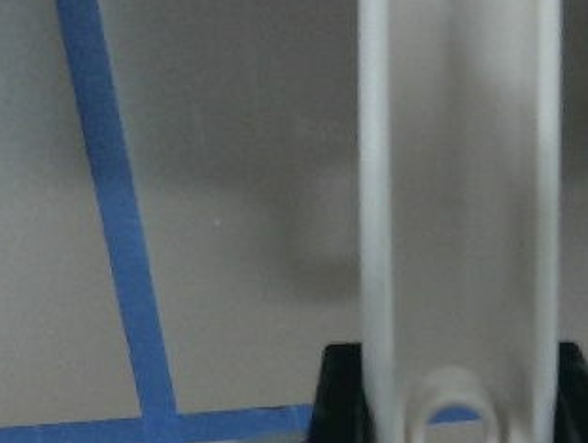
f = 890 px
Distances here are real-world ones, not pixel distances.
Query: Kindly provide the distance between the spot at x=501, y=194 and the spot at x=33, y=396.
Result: 0.149m
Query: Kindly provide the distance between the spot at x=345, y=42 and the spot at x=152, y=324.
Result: 0.090m
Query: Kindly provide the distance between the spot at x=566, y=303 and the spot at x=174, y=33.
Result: 0.120m
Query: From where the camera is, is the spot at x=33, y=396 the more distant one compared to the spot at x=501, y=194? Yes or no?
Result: yes
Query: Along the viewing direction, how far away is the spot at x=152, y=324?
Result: 0.239m
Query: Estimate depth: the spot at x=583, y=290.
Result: 0.225m
